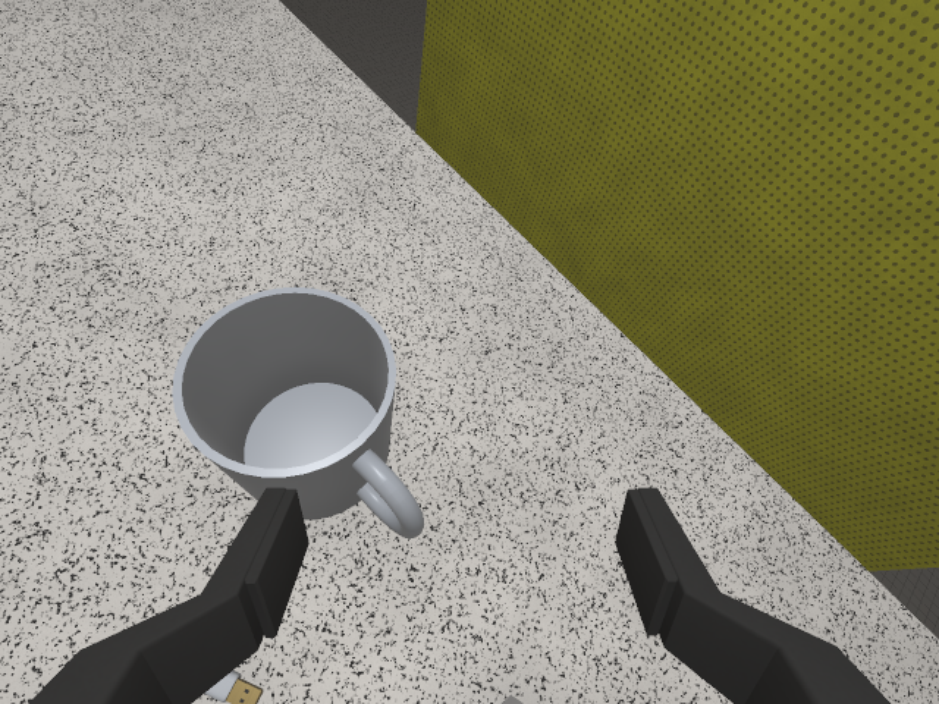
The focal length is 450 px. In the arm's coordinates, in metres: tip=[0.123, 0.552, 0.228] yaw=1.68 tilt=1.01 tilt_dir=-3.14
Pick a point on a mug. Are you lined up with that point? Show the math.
Mug: pixel (297, 402)
Where the gripper would land if lowered vertically: (414, 562)
Gap right in the picture: about -0.073 m
Gap up in the picture: about 0.083 m
Picture right, in the arm's axes = (cos(yaw), sin(yaw)) = (cos(1.68), sin(1.68)) = (-0.109, 0.994)
Picture up, in the arm's axes = (-sin(yaw), cos(yaw)) = (-0.994, -0.109)
Move = gap right * picture right + gap up * picture up = -0.073 * (-0.109, 0.994) + 0.083 * (-0.994, -0.109) = (-0.075, -0.082) m
New position = tip + move = (0.123, 0.552) + (-0.075, -0.082) = (0.048, 0.470) m
Length of the move = sqrt((-0.075)^2 + (-0.082)^2) = 0.111 m
Lined up (within 0.02 m)? 0.111 >= 0.02, so no
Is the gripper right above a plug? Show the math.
Plug: pixel (235, 690)
Where the gripper would land if lowered vertically: (414, 562)
Gap right in the picture: about -0.074 m
Gap up in the picture: about -0.051 m
Picture right, in the arm's axes = (cos(yaw), sin(yaw)) = (cos(1.68), sin(1.68)) = (-0.109, 0.994)
Picture up, in the arm's axes = (-sin(yaw), cos(yaw)) = (-0.994, -0.109)
Move = gap right * picture right + gap up * picture up = -0.074 * (-0.109, 0.994) + (-0.051) * (-0.994, -0.109) = (0.059, -0.068) m
New position = tip + move = (0.123, 0.552) + (0.059, -0.068) = (0.182, 0.484) m
Length of the move = sqrt(0.059^2 + (-0.068)^2) = 0.090 m
Lined up (within 0.02 m)? 0.090 >= 0.02, so no
